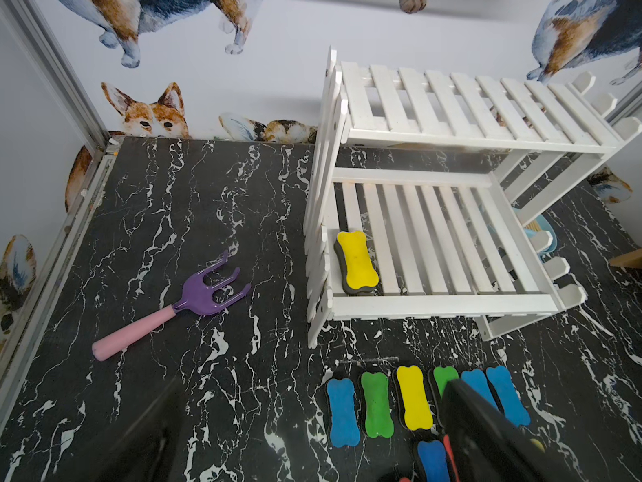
In image terms, is the pink handle at 129,334 left of the end effector? (yes/no)

yes

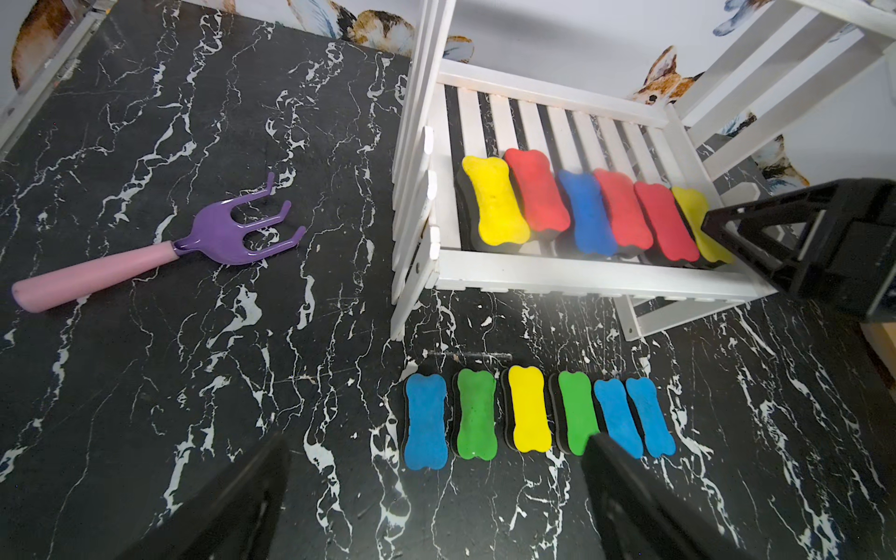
In image terms, is the blue eraser at 424,388 left of the end effector? (yes/no)

yes

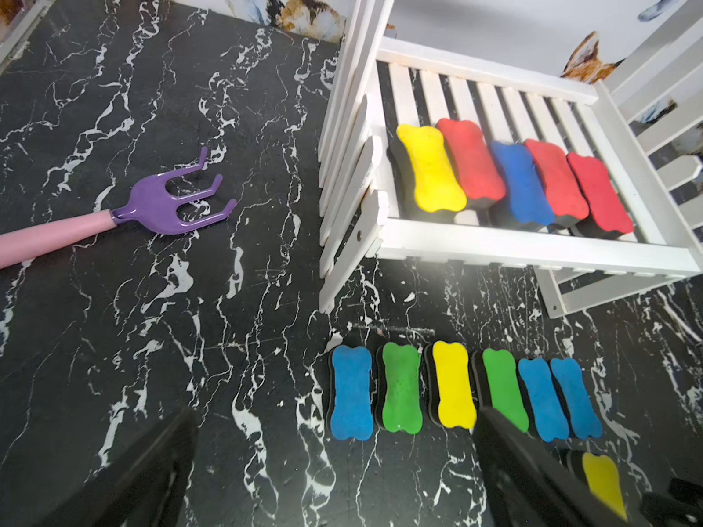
In image terms, is the yellow eraser at 438,193 left of the end effector? (yes/no)

no

